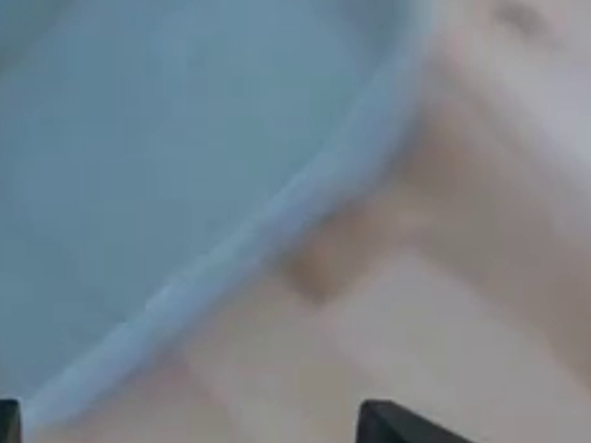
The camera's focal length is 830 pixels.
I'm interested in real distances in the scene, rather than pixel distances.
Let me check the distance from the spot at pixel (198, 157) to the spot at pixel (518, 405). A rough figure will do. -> 13 centimetres
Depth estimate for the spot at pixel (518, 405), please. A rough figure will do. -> 25 centimetres
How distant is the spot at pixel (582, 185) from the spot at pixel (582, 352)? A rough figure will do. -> 5 centimetres
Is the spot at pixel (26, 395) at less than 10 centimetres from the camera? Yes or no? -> no
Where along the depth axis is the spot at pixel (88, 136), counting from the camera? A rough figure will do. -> 30 centimetres
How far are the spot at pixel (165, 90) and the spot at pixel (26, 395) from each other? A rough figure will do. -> 12 centimetres
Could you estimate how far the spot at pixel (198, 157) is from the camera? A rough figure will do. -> 29 centimetres
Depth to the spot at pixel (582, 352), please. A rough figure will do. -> 25 centimetres
